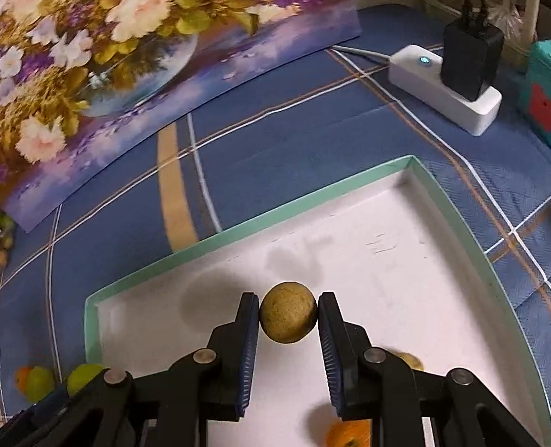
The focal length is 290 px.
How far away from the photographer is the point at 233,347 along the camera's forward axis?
0.270ft

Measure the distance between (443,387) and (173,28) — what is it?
35.9 centimetres

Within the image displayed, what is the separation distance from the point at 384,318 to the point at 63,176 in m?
0.41

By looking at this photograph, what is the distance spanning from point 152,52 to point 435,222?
12.73 inches

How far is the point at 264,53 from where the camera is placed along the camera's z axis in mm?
305

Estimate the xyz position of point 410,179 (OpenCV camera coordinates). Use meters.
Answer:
(0.098, -0.032, 0.196)

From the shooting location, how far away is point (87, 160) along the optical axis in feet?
1.06

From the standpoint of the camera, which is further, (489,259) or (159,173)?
(159,173)

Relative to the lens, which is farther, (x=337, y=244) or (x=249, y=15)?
(x=249, y=15)

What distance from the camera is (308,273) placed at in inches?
7.71

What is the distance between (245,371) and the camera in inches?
3.01

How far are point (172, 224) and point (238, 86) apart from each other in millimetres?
191

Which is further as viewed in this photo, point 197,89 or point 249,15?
point 197,89

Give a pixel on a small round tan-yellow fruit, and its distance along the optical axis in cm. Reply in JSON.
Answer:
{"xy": [289, 319], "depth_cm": 11.0}

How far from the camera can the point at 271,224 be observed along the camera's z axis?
7.98 inches

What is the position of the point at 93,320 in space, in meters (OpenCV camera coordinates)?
(-0.157, 0.083, 0.208)

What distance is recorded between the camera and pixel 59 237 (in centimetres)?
30.7

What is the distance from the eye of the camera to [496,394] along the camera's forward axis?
119 millimetres
